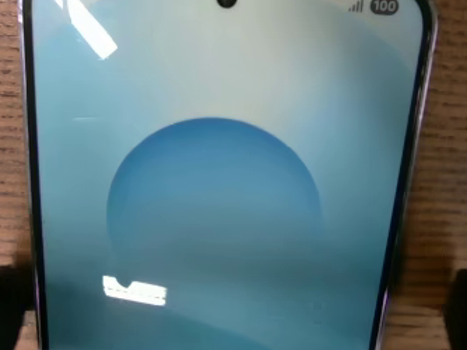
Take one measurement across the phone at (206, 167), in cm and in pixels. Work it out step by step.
Actual span ≈ 7.7 cm
Endpoints: (30, 167), (411, 167)
Span in pixels = 411 − 30 = 381 px
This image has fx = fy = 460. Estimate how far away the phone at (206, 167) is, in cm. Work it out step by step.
Distance = focal length × actual span / span in pixels = 460 × 7.7 / 381 = 9.3 cm
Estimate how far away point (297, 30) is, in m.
0.084
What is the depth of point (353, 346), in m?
0.101
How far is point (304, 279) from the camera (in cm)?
9.6
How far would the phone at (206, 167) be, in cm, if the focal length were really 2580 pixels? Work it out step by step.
Distance = focal length × actual span / span in pixels = 2580 × 7.7 / 381 = 52.1 cm
